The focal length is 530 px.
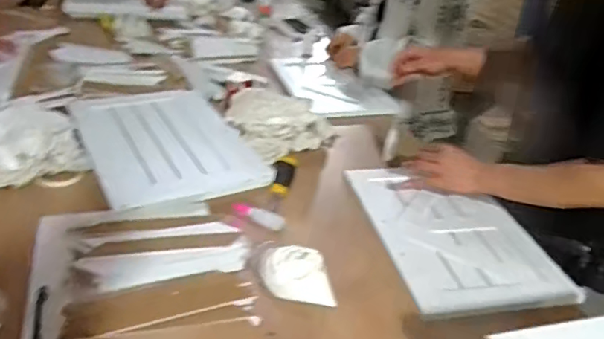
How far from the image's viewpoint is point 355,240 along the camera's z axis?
95.0 centimetres

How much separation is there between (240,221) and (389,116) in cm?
62.1

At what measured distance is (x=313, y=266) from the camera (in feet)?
2.61

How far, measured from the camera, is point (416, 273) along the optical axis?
87.1cm

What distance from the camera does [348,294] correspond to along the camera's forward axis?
0.83m

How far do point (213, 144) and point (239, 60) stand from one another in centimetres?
60.9

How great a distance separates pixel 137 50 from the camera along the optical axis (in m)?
1.67

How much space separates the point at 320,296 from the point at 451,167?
366 millimetres

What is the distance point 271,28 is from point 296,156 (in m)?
1.00

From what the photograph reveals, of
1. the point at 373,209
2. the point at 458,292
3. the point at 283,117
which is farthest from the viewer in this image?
the point at 283,117

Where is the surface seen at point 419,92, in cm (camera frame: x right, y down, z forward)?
(34.7, -22.7, 157.3)

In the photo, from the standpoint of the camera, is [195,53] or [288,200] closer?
[288,200]

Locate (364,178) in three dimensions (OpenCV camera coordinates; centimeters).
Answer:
(12.8, 1.8, 110.5)

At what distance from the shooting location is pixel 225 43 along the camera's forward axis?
1675 mm

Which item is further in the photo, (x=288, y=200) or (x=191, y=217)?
(x=288, y=200)

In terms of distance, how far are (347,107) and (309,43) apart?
538 mm

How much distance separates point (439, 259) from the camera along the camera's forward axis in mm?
907

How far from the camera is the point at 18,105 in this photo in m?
1.04

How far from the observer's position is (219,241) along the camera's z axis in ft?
2.77

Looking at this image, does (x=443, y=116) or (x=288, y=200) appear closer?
(x=288, y=200)

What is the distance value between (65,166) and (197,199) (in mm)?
280

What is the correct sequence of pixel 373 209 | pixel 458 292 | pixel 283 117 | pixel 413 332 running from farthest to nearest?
pixel 283 117
pixel 373 209
pixel 458 292
pixel 413 332

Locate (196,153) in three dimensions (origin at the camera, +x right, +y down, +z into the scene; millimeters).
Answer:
(-208, -32, 1058)
